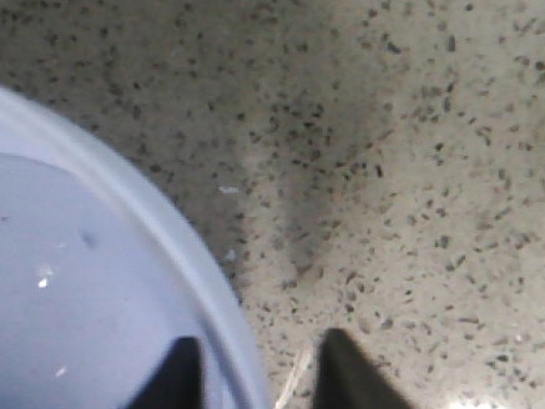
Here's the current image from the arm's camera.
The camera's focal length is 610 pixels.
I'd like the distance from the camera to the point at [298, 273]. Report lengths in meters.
Somewhere near 0.152 meters.
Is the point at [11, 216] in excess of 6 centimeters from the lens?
Yes.
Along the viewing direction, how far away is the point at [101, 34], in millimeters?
About 151 millimeters.
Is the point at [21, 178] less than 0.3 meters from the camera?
Yes.
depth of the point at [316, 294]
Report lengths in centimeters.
Roughly 15.3 centimeters.
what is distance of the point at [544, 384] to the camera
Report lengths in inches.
5.9 inches from the camera.
